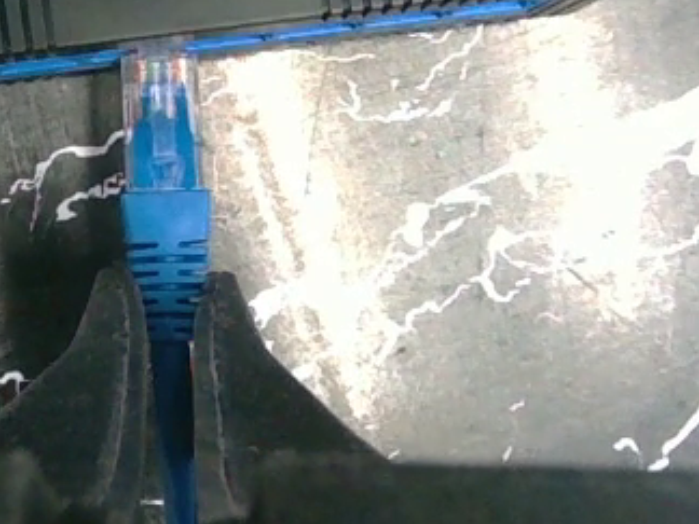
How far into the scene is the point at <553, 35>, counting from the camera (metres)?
0.179 m

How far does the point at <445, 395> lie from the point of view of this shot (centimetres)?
18.5 cm

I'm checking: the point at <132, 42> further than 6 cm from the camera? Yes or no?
Yes

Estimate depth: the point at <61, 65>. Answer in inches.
5.6 in

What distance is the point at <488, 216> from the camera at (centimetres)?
18.1 cm

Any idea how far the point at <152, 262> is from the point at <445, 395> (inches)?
2.9 in

